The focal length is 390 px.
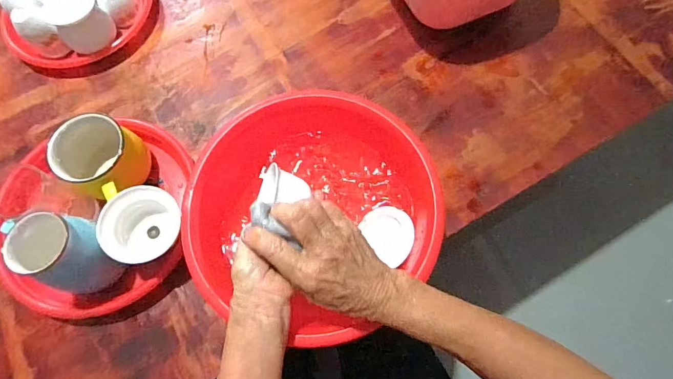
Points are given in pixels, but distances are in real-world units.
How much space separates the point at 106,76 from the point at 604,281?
5.150 feet

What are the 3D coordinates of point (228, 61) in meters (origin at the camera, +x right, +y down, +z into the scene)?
(-0.165, -0.195, 0.592)

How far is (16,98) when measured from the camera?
1.892 feet

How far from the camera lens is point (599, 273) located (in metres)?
1.361

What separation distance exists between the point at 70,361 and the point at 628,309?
1.546 m

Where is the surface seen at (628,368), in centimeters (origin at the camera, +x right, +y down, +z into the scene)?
(98.3, 60.2, 130.9)

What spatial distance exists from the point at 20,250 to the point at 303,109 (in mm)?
339

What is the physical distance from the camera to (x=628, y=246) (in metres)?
1.241

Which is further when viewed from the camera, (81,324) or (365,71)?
(365,71)

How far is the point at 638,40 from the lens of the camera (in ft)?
1.902

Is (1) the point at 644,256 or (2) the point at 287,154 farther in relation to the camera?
(1) the point at 644,256

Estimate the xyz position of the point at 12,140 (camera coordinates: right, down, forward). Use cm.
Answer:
(-46.3, -7.0, 55.7)

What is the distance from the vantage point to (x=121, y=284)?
1.581 feet

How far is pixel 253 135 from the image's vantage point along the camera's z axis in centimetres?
46.6

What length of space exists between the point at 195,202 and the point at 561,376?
37.7cm

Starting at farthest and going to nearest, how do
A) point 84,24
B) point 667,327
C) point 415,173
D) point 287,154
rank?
1. point 667,327
2. point 84,24
3. point 287,154
4. point 415,173

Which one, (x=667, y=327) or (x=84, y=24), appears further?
(x=667, y=327)

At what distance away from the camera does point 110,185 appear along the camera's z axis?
1.512ft

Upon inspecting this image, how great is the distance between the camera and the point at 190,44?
607 mm

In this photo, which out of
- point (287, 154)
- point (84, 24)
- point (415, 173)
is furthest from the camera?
point (84, 24)

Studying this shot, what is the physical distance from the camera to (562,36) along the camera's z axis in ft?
1.906

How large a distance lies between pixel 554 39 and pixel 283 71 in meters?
0.406

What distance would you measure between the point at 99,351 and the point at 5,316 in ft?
0.422
